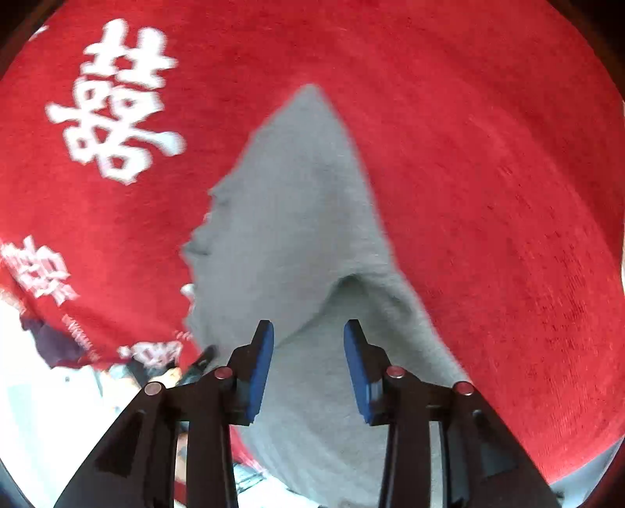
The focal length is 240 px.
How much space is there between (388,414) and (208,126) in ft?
0.921

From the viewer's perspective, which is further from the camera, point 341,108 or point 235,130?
point 235,130

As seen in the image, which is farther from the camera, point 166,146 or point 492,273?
point 166,146

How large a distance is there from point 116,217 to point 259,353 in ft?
1.015

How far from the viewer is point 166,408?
0.193 ft

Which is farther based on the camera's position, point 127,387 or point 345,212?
point 127,387

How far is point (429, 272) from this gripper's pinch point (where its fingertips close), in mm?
75

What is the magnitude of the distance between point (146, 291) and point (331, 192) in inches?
17.74

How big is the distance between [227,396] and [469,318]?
0.391 ft

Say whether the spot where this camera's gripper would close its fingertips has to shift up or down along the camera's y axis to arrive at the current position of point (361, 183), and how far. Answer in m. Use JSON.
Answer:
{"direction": "up", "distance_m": 0.089}

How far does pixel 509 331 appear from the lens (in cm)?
8.8

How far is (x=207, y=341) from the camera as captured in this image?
0.369 metres

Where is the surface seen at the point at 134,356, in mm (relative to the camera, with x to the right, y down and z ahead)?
(-643, 335, 679)

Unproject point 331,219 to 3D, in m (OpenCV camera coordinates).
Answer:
(0.017, -0.032, 0.164)

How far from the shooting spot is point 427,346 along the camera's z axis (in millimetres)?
110

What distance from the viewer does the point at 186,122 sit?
0.651ft

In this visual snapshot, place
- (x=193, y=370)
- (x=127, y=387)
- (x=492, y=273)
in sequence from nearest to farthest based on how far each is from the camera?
(x=492, y=273) < (x=193, y=370) < (x=127, y=387)

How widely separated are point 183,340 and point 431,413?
0.793m

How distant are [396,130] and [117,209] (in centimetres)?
33.0

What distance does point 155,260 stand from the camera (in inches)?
14.08

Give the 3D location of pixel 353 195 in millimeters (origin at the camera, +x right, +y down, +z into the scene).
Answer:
(30, -46, 149)

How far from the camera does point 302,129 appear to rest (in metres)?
0.176

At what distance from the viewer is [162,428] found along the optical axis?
0.050 m

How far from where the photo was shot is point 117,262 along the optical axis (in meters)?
0.324

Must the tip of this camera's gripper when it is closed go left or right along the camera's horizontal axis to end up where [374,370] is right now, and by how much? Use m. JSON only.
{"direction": "right", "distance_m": 0.023}

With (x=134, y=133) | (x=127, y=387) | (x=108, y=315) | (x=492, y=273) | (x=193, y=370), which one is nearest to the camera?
(x=492, y=273)

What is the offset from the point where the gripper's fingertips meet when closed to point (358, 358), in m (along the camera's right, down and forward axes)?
(0.019, -0.001, -0.042)
